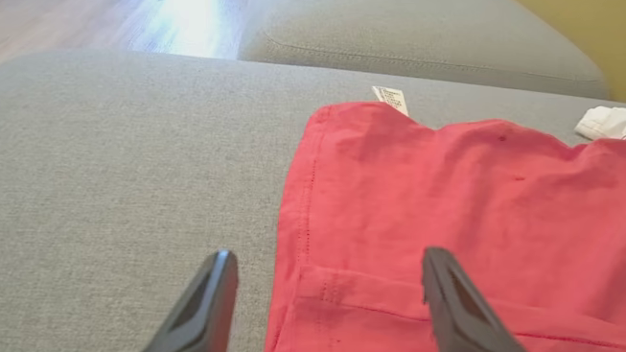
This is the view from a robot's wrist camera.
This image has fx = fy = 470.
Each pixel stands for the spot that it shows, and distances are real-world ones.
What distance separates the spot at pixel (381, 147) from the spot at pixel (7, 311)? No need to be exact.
225 millimeters
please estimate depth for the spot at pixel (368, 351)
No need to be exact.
188 millimeters
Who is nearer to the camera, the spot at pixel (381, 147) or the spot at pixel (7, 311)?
The spot at pixel (7, 311)
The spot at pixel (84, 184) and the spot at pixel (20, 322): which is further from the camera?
The spot at pixel (84, 184)
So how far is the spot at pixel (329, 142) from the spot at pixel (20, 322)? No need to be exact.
196 millimeters
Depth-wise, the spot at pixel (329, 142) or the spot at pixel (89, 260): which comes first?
The spot at pixel (89, 260)
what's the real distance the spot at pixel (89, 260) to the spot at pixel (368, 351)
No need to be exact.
140 millimeters
